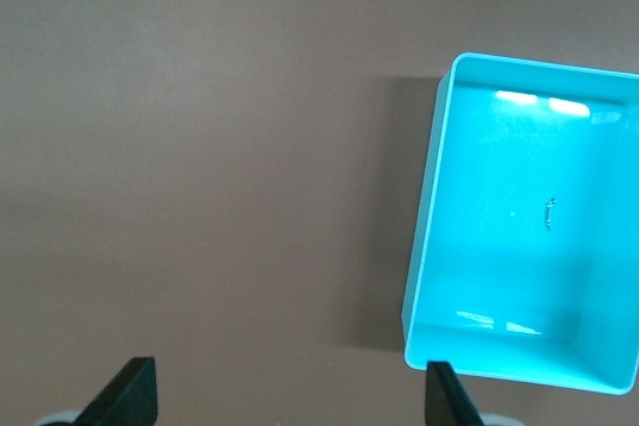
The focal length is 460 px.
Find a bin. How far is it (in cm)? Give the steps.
Position in the image: (424, 225)
Edges: (524, 383), (575, 66)
Size in the image = √((575 - 524)² + (383 - 66)²) = 321 px
Real size ≈ 31.8 cm
Depth = focal length · real size / size in the image = 460 · 31.8 / 321 = 45.6 cm
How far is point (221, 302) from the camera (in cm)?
58.1
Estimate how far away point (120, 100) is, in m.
0.548
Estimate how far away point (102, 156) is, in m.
0.558
